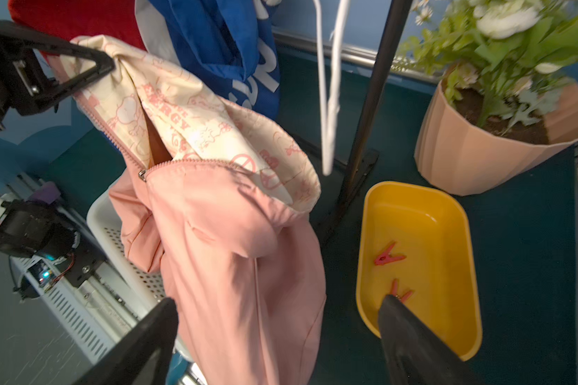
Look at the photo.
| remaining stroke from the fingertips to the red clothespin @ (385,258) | 10.6 inches. |
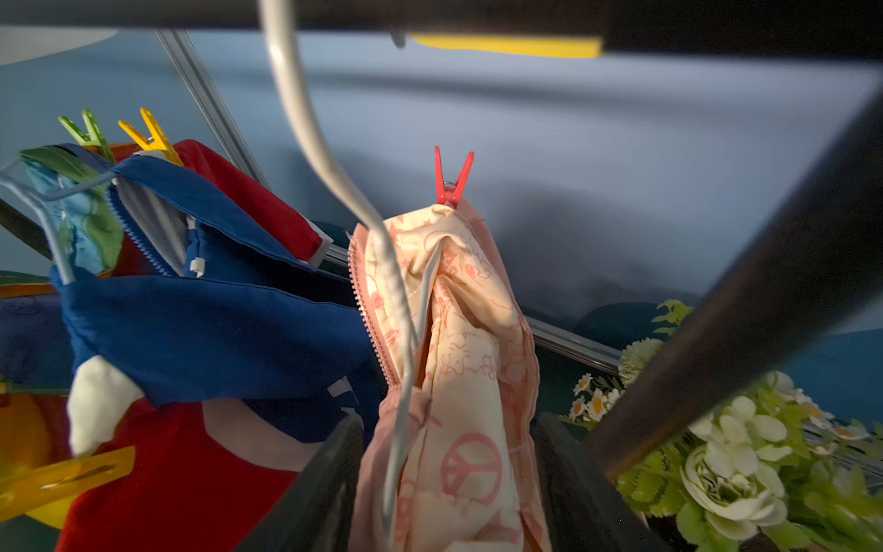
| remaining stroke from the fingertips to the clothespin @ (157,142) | 10.0 inches. |
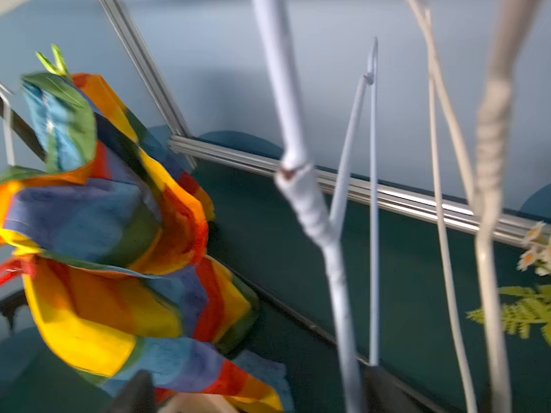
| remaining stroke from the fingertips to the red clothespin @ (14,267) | 5.5 inches. |
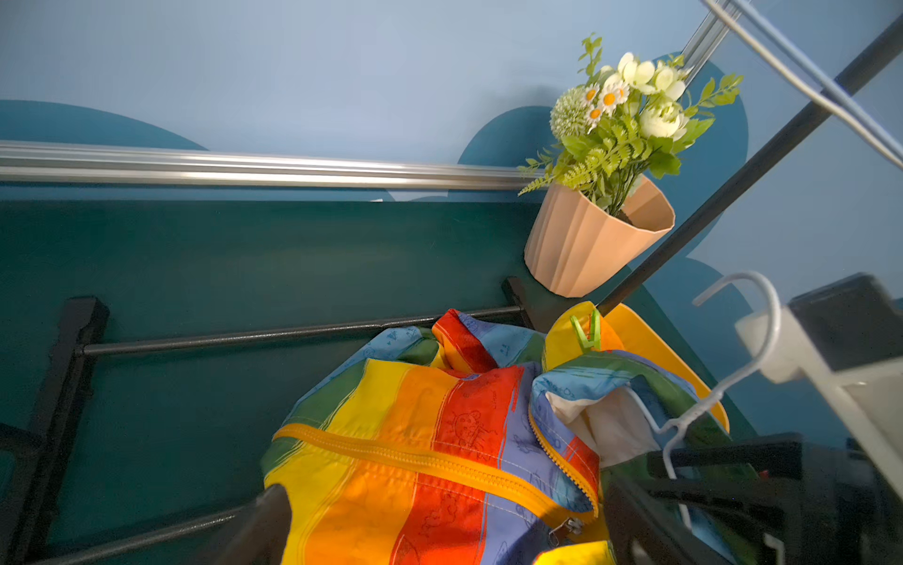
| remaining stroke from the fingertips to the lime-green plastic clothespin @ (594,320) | 9.5 inches. |
